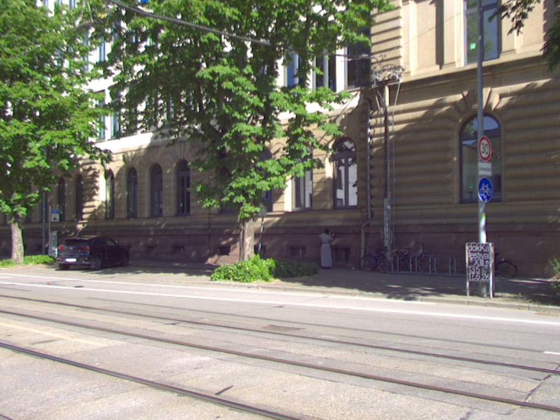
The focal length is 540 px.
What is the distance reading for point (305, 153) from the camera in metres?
18.1

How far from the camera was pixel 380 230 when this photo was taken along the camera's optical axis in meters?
20.4

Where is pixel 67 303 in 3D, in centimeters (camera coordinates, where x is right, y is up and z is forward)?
(-507, -216, 1272)

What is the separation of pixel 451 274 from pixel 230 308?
9879 mm

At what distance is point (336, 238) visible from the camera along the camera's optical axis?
22.2 m

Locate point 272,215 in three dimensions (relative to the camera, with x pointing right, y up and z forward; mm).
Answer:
(-312, -232, 24395)

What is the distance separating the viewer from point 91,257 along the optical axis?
24.2 meters

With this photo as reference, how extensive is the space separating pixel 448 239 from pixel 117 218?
2014cm

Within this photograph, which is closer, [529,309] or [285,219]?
[529,309]

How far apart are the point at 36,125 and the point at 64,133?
2239mm

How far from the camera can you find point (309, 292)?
48.7ft

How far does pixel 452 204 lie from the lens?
751 inches

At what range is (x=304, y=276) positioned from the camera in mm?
18729

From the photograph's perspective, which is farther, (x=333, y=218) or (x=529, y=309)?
(x=333, y=218)

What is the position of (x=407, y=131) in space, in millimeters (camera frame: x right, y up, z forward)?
(4744, 2841, 20214)

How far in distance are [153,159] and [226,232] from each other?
7.02 m

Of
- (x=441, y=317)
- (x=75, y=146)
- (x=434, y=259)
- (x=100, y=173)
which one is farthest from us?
(x=100, y=173)

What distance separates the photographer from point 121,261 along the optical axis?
26.7m

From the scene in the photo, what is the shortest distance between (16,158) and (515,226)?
73.5 feet

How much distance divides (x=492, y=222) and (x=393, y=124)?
517cm

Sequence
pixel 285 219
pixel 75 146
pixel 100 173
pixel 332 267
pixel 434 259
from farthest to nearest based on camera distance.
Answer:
pixel 100 173 → pixel 75 146 → pixel 285 219 → pixel 332 267 → pixel 434 259

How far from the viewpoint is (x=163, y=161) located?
29358mm

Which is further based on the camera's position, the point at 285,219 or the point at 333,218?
the point at 285,219
